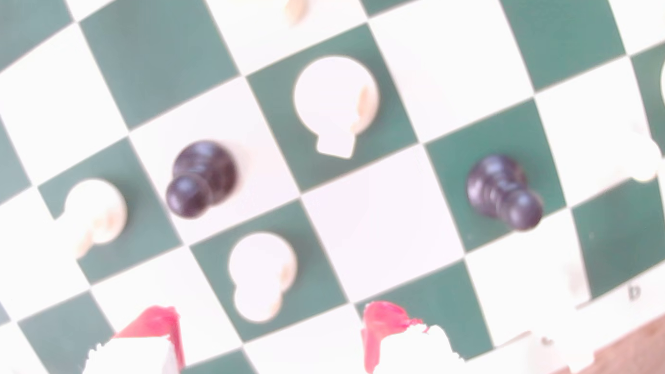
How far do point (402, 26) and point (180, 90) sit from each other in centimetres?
6.4

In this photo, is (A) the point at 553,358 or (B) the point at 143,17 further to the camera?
(A) the point at 553,358

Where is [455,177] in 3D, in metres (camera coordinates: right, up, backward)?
(0.036, 0.003, -0.169)

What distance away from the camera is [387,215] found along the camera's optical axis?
172 millimetres

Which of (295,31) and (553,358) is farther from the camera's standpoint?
(553,358)

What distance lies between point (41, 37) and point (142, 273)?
0.080 m

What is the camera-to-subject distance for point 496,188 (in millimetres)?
158

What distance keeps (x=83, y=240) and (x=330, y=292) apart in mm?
75

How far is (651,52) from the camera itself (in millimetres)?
160

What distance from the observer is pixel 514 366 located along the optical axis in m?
0.187

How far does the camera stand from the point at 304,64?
0.521 ft

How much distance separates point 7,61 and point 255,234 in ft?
0.311

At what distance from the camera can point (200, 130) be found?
0.163 metres

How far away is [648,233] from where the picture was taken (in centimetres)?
17.7

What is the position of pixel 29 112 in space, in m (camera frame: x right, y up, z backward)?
(-0.092, 0.024, -0.159)

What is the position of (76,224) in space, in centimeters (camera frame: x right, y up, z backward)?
(-6.9, -1.0, -14.9)

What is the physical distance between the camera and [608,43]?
6.27 inches

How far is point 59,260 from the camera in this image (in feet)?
0.565

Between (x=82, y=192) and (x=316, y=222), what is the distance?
0.070 metres

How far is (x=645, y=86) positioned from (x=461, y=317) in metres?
0.098
